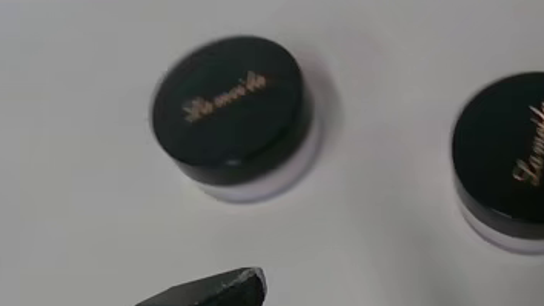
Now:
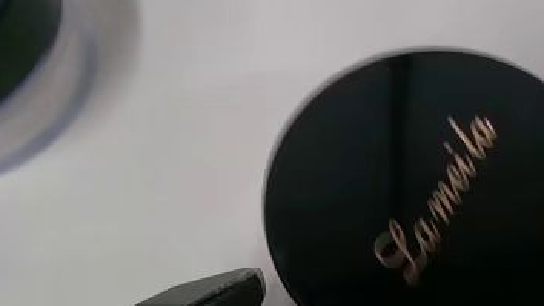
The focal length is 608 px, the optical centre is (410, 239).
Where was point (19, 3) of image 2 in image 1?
[303, 99]
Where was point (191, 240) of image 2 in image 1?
[406, 208]
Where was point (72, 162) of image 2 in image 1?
[325, 181]
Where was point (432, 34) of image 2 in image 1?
[508, 69]
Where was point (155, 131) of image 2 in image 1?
[366, 156]
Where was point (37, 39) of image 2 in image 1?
[311, 115]
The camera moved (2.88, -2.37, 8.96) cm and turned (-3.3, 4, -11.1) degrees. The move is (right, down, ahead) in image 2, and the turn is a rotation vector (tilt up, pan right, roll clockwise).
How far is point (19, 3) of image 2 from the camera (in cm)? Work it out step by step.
Same point in image 1: (303, 99)
Lens distortion: too large to triangulate
Depth ~ 10.2 cm
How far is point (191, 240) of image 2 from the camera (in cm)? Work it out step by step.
Same point in image 1: (406, 208)
Lens distortion: small
Without the rotation = (406, 208) rotated by (3.3, -4, 11.1) degrees = (373, 169)
Parallax in x = 373 - 191 = 182 px
Pixels from centre = 373 - 410 = -37 px
Depth = (focal length * move right - pixels from centre * move ahead) / parallax = (608 * 2.88 - (-37) * 8.96) / 182 = (1751.04 - (-331.52)) / 182 = 2082.56 / 182 = 11.4 cm
